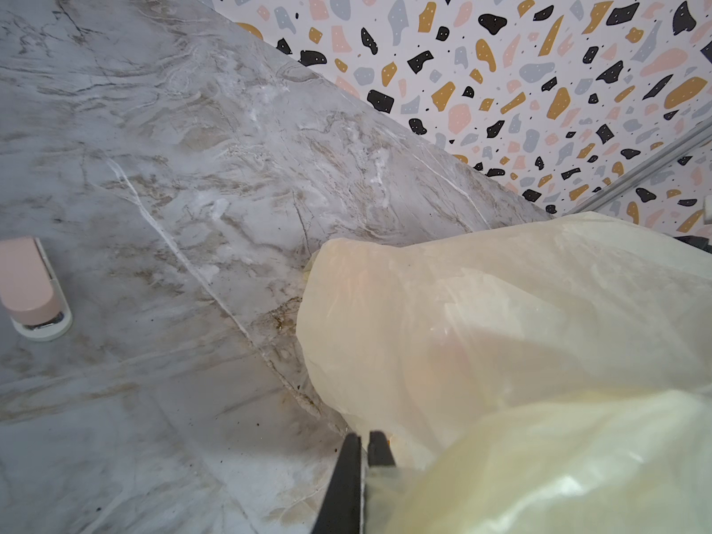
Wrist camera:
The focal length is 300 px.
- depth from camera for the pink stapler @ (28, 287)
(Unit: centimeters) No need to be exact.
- 19 cm
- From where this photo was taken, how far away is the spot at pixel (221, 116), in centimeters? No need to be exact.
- 38 cm
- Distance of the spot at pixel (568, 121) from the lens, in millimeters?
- 656 mm
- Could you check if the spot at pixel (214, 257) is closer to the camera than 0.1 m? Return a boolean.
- false
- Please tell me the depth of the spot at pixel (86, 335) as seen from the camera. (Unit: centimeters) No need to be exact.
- 22 cm
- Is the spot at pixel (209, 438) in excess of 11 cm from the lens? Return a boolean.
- true
